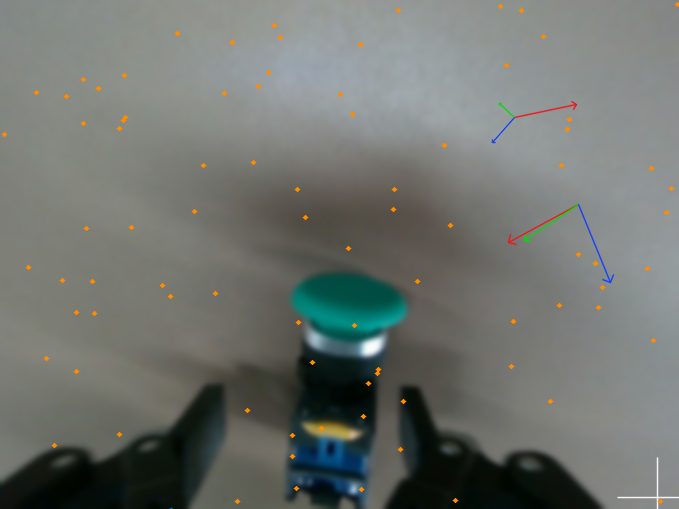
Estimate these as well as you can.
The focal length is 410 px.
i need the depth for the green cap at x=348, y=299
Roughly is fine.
roughly 138 millimetres
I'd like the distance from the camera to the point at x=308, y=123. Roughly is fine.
roughly 145 millimetres
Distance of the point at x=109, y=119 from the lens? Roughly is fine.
roughly 151 millimetres
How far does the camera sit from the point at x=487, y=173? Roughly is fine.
roughly 143 millimetres
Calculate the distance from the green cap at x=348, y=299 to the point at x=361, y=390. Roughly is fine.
roughly 32 millimetres
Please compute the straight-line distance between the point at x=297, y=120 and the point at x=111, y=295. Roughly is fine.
roughly 105 millimetres
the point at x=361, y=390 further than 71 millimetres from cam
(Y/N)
Y
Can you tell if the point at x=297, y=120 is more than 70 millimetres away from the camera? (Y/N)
Y
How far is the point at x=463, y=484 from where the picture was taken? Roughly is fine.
roughly 98 millimetres
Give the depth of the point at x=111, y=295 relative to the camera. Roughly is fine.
roughly 169 millimetres
